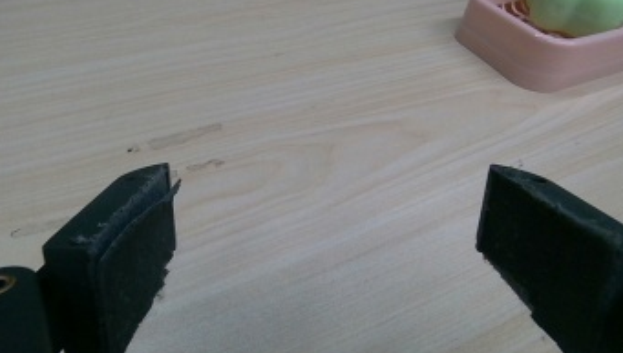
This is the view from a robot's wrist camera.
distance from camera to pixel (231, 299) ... 16 cm
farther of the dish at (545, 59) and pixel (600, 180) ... the dish at (545, 59)
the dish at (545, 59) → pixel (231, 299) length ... 23 cm
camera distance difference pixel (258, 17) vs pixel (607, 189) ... 9 cm
